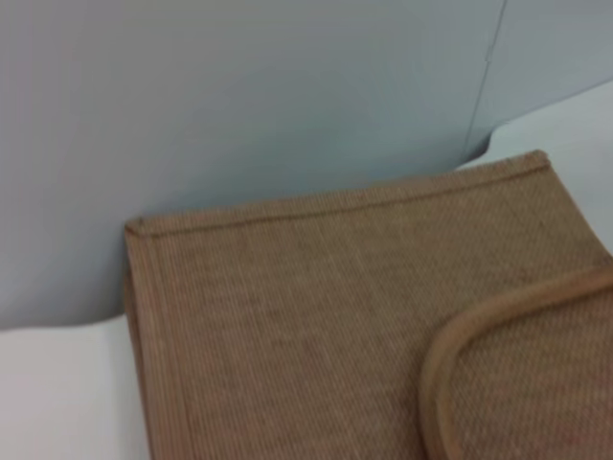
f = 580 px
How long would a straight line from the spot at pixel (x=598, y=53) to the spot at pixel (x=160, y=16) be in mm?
445
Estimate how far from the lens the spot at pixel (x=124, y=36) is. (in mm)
255
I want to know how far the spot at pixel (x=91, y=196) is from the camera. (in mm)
288
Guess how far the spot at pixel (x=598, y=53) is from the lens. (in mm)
542
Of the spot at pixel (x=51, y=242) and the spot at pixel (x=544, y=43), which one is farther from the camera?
spot at pixel (x=544, y=43)
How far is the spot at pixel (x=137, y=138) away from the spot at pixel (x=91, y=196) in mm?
37
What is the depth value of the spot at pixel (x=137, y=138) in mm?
286
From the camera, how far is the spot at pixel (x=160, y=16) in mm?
259
